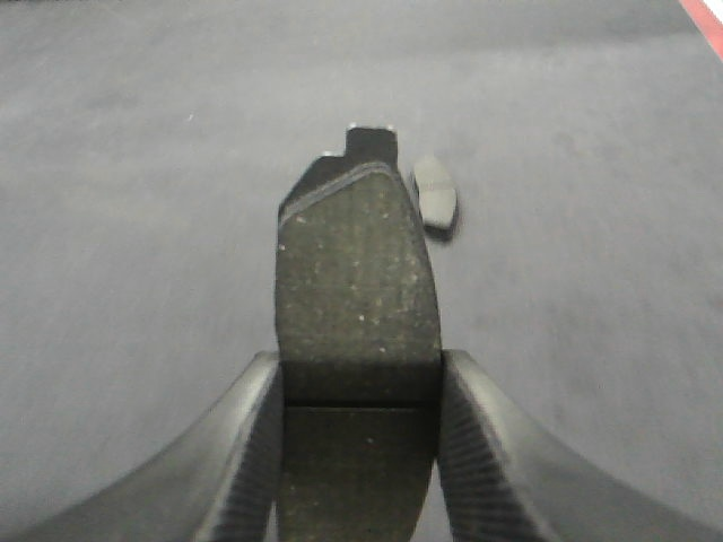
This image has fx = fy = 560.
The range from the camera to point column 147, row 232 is 52.6 cm.
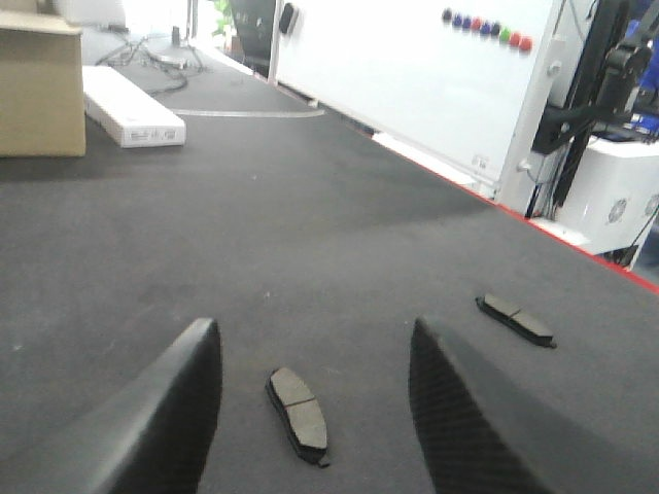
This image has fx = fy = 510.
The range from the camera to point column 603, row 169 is 162.8 cm.
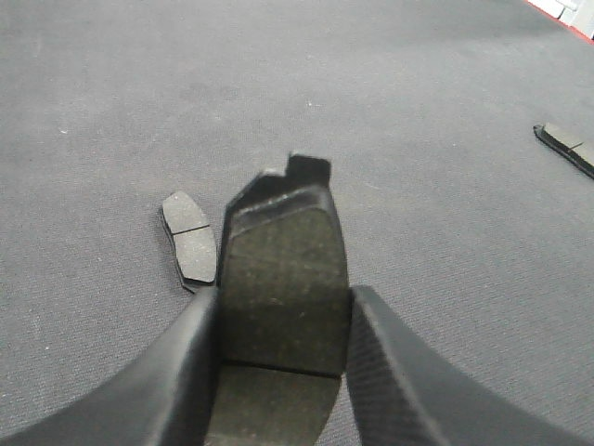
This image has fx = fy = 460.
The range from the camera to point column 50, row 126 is 46.9 cm.
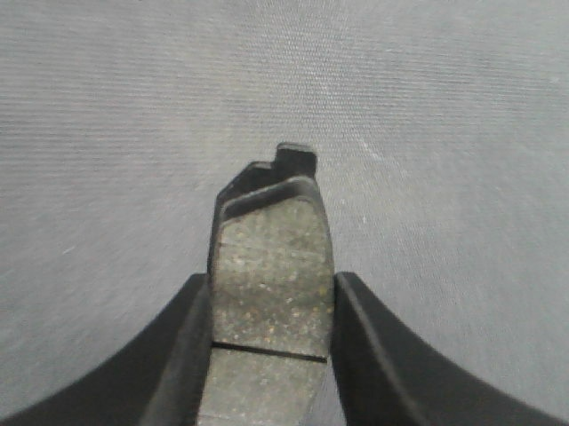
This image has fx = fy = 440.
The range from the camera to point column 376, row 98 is 24.3 cm.
